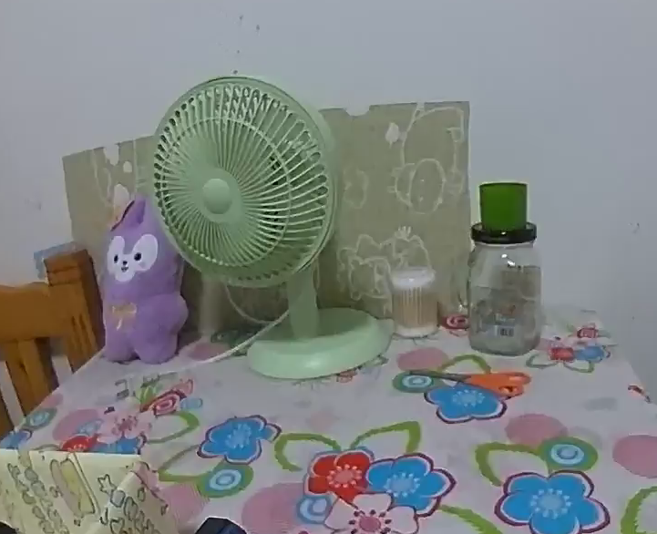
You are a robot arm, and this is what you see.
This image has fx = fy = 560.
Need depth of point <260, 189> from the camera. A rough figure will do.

About 52 cm from the camera.

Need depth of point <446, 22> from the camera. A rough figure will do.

About 65 cm from the camera.

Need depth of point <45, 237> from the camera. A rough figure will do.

About 83 cm from the camera.

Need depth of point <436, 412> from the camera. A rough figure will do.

About 50 cm from the camera.

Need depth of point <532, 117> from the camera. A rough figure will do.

About 66 cm from the camera.

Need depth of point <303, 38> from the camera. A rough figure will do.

About 69 cm from the camera.

